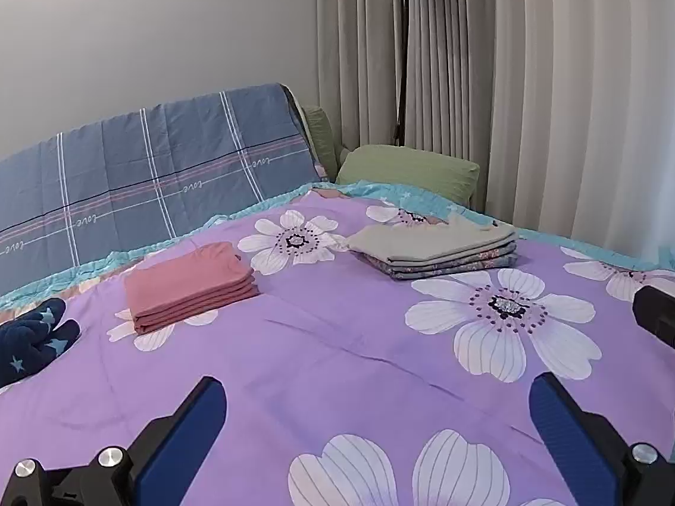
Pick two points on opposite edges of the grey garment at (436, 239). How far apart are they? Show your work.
Physical size: about 24.5 cm
Edges: (357, 251), (513, 228)
Apparent size = sqrt((513 - 357)^2 + (251 - 228)^2) = 158 px
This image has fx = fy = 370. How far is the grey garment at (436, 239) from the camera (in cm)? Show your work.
Depth = focal length * physical size / apparent size = 370 * 24.5 / 158 = 57.4 cm
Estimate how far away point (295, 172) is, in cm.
120.3
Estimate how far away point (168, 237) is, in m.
0.931
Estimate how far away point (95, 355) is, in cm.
35.7
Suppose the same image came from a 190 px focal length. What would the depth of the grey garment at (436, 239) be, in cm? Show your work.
Depth = focal length * physical size / apparent size = 190 * 24.5 / 158 = 29.5 cm
